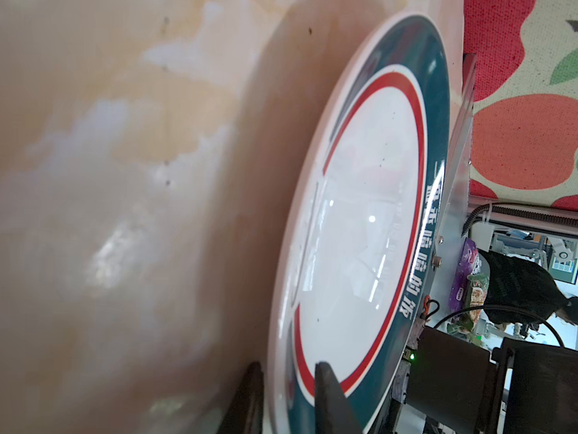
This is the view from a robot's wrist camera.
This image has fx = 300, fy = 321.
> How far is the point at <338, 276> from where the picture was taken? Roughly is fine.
About 13 cm from the camera.
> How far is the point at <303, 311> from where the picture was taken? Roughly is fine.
About 11 cm from the camera.
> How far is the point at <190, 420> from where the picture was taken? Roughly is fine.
About 8 cm from the camera.
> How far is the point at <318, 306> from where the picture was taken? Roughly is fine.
About 12 cm from the camera.
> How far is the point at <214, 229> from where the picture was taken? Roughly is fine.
About 7 cm from the camera.
